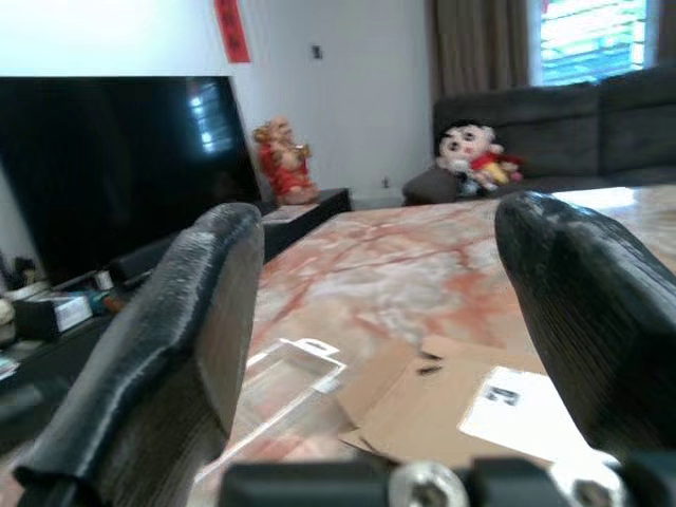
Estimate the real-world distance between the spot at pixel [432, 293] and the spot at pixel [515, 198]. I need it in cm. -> 45.4
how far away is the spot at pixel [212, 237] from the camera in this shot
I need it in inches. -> 2.9
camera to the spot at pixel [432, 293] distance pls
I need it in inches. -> 21.1
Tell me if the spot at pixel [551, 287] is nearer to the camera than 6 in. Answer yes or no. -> Yes.
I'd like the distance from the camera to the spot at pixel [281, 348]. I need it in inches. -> 18.7
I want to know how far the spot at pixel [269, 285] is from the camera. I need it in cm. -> 67.6
